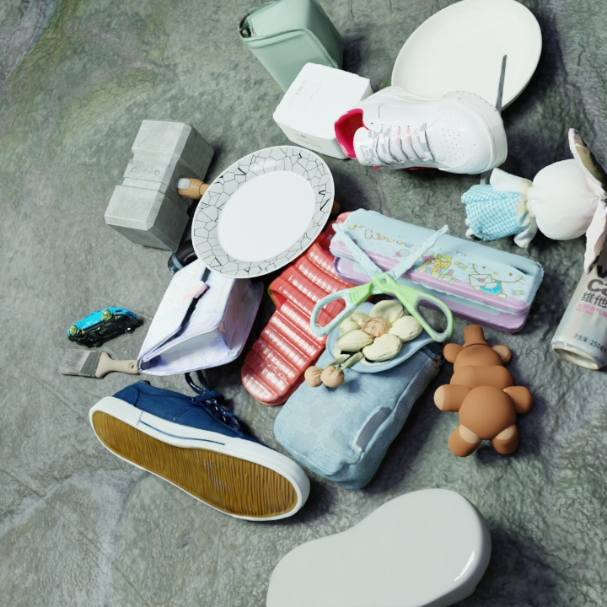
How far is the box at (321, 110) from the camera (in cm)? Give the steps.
Edges: (336, 68), (305, 148)
True size parallel to the image plane ≈ 11.1 cm
Size in pixels = √((336 − 305)² + (148 − 68)²) = 86 px
Focal length ≈ 770 px
Distance from the camera = focal length × true size ÷ size in pixels = 770 × 11.1 ÷ 86 = 99.4 cm
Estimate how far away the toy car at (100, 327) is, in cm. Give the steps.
Edges: (70, 340), (133, 312)
True size parallel to the image plane ≈ 9.5 cm
Size in pixels = √((133 − 70)² + (340 − 312)²) = 69 px
Distance from the camera = focal length × true size ÷ size in pixels = 770 × 9.5 ÷ 69 = 106.0 cm
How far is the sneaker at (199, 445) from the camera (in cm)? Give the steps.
Edges: (127, 385), (270, 520)
True size parallel to the image plane ≈ 22.6 cm
Size in pixels = √((270 − 127)² + (520 − 385)²) = 197 px
Distance from the camera = focal length × true size ÷ size in pixels = 770 × 22.6 ÷ 197 = 88.3 cm
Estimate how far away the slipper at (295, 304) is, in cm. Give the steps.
Edges: (347, 211), (257, 400)
True size parallel to the image plane ≈ 23.8 cm
Size in pixels = √((347 − 257)² + (400 − 211)²) = 209 px
Distance from the camera = focal length × true size ÷ size in pixels = 770 × 23.8 ÷ 209 = 87.7 cm
